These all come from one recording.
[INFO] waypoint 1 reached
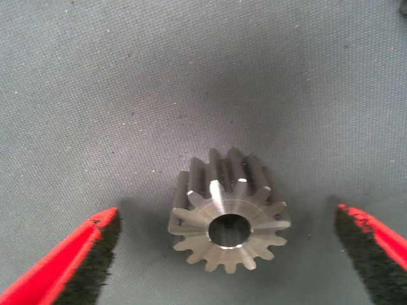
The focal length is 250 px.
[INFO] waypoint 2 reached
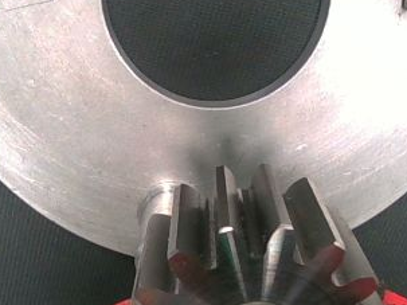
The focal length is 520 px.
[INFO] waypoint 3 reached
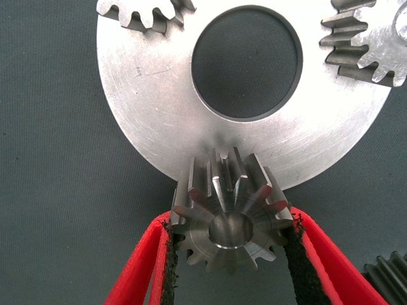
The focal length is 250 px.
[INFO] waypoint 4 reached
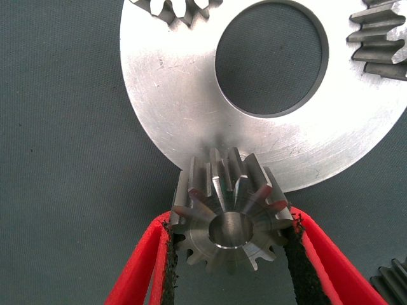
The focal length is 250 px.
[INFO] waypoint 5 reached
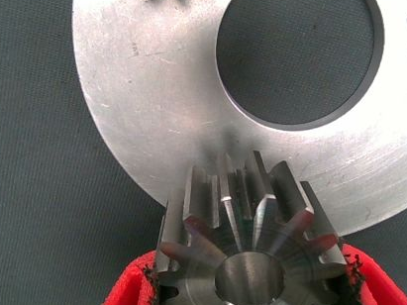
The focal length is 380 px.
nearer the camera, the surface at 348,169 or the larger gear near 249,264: the larger gear near 249,264
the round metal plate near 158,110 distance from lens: 121 millimeters
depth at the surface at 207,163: 127 millimeters
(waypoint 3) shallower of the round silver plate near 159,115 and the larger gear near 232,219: the larger gear
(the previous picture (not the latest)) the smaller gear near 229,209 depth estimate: 80 millimeters
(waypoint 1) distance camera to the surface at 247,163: 94 millimeters
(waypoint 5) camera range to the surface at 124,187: 139 millimeters
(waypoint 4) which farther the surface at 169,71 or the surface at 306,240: the surface at 169,71
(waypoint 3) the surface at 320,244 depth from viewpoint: 71 millimeters
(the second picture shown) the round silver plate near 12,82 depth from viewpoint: 118 millimeters
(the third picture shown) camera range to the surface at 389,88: 112 millimeters
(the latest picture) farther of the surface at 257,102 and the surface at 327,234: the surface at 257,102
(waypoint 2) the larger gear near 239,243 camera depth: 79 millimeters
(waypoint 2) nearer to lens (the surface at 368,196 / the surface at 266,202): the surface at 266,202
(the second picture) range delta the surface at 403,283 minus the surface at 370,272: 71 millimeters
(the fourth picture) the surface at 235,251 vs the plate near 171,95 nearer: the surface at 235,251
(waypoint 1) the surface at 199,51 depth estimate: 81 millimeters
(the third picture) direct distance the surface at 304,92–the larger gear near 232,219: 71 millimeters
